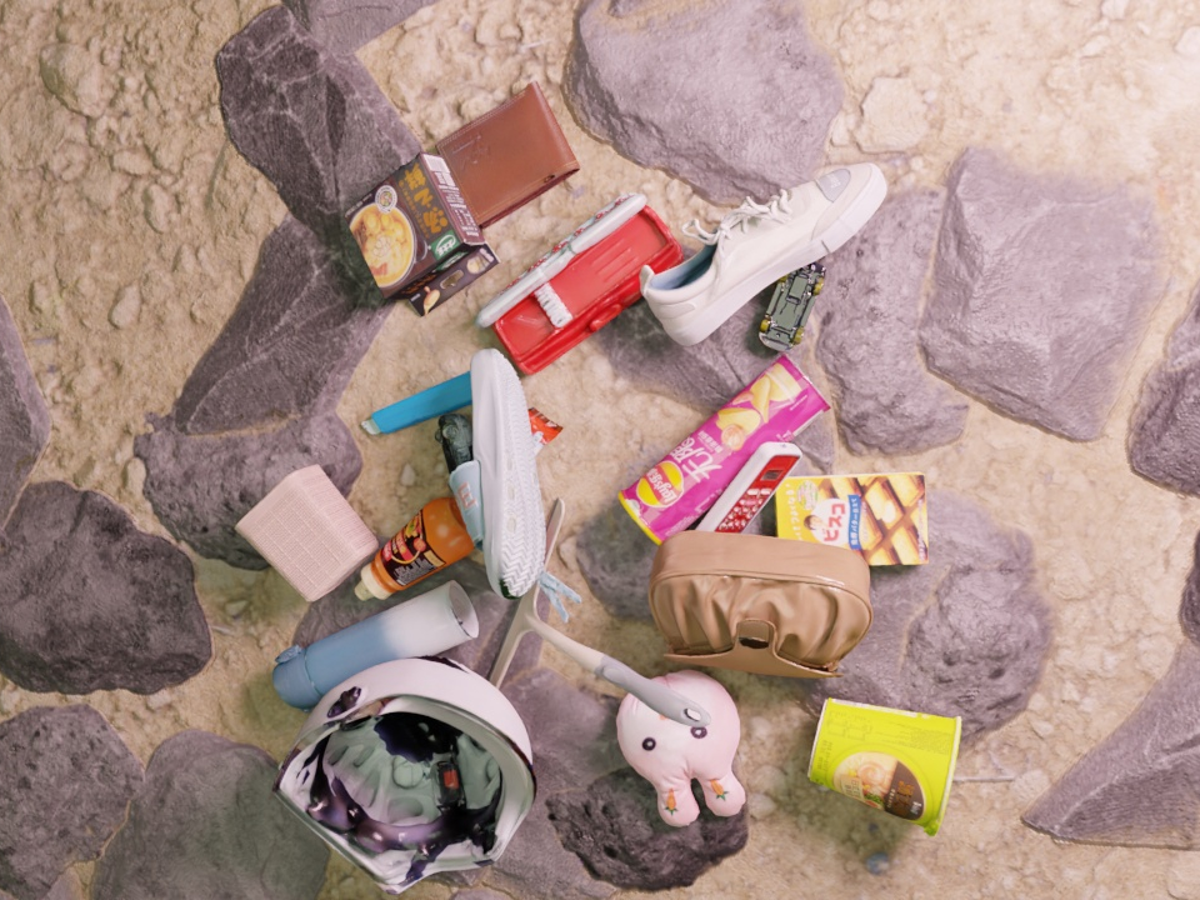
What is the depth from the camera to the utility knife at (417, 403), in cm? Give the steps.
Edge pixels: (366, 432), (471, 387)
Real size parallel to the image plane ≈ 11.8 cm
Size in the image = √((471 - 366)² + (432 - 387)²) = 114 px
Focal length ≈ 1150 px
Depth = focal length · real size / size in the image = 1150 · 11.8 / 114 = 119.0 cm
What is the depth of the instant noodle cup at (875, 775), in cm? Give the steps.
Edge pixels: (811, 750), (953, 778)
Real size parallel to the image plane ≈ 13.5 cm
Size in the image = √((953 - 811)² + (778 - 750)²) = 145 px
Depth = focal length · real size / size in the image = 1150 · 13.5 / 145 = 107.1 cm
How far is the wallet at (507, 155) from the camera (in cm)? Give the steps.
Edge pixels: (458, 188), (560, 126)
Real size parallel to the image plane ≈ 12.0 cm
Size in the image = √((560 - 458)² + (188 - 126)²) = 119 px
Depth = focal length · real size / size in the image = 1150 · 12.0 / 119 = 116.0 cm
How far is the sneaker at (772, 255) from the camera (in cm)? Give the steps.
Edge pixels: (654, 316), (876, 165)
Real size parallel to the image plane ≈ 25.0 cm
Size in the image = √((876 - 654)² + (316 - 165)²) = 268 px
Depth = focal length · real size / size in the image = 1150 · 25.0 / 268 = 107.3 cm
